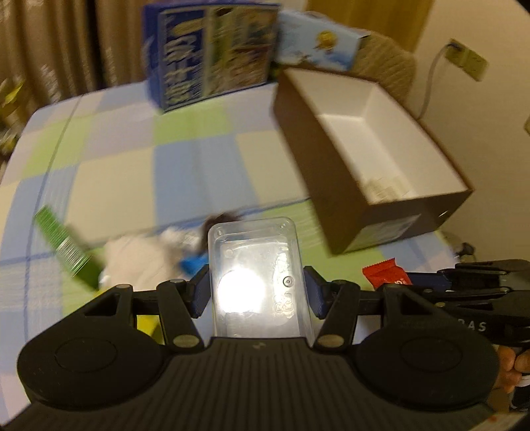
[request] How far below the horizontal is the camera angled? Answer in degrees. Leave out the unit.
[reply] 54
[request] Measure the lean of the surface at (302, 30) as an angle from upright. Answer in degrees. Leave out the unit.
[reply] 1
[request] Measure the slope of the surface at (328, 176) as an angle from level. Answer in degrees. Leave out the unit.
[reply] 87
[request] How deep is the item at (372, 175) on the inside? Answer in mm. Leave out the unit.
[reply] 117
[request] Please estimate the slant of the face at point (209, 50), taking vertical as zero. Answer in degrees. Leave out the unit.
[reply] 1
